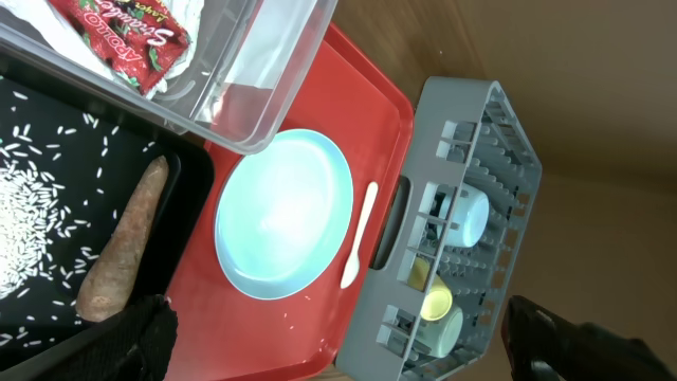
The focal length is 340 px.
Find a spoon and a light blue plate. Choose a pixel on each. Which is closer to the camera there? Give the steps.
Spoon: at (351, 270), depth ≈ 48.8 cm
Light blue plate: at (286, 202), depth ≈ 37.7 cm
Depths: 37.7 < 48.8
Answer: light blue plate
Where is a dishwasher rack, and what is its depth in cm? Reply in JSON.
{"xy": [471, 148], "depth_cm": 47.7}
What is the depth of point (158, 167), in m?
0.260
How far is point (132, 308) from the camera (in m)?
0.081
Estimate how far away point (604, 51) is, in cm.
51.8
